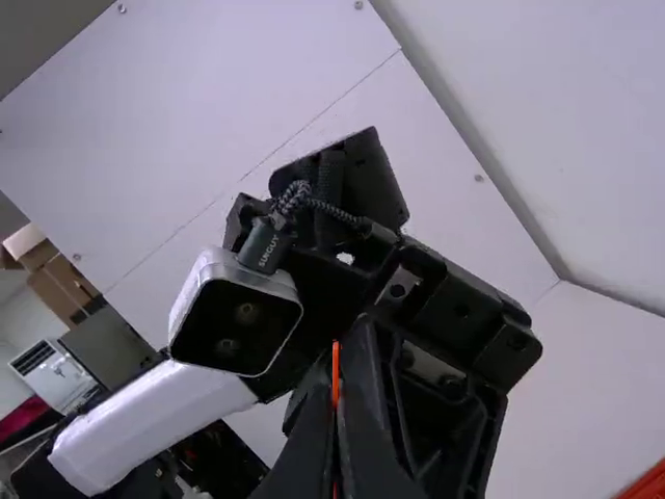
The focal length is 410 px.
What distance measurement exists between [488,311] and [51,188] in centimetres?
87.9

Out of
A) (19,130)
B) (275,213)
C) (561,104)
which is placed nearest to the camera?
(275,213)

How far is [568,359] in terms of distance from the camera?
2.356 ft

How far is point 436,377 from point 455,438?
0.071ft

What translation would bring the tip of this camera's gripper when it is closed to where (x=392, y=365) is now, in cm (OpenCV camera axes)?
(1.9, 0.3, 4.3)

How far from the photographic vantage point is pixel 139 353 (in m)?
1.77

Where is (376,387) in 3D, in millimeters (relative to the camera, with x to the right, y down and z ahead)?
(14, 42, 130)

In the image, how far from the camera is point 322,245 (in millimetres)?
221

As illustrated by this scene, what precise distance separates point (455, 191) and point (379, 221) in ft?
2.23

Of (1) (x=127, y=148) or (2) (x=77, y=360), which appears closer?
(1) (x=127, y=148)

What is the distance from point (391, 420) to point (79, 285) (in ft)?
9.21

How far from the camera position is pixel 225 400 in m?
0.27

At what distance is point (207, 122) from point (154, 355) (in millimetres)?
1409

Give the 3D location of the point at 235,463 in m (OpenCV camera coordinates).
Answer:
(-0.446, 0.946, 1.835)

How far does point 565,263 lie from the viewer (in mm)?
881

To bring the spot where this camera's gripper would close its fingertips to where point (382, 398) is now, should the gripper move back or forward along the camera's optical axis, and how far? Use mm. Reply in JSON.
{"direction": "forward", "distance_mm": 32}

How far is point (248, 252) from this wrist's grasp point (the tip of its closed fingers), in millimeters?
75

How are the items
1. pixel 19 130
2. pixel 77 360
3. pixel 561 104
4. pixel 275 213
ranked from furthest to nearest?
pixel 77 360, pixel 19 130, pixel 561 104, pixel 275 213

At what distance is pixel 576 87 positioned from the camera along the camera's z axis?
524mm

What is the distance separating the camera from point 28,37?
27.26 inches

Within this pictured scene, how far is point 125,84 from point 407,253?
0.80 m

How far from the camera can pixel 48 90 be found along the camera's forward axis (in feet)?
2.46

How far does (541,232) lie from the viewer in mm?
880

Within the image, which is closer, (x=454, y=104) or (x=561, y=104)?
(x=561, y=104)

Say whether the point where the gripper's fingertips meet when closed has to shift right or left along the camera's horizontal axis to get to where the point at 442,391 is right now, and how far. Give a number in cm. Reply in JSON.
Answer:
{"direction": "right", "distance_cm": 4.0}

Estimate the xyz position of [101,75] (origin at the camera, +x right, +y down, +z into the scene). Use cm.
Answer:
(-43.4, -33.4, 75.3)

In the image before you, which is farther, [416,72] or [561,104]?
[416,72]
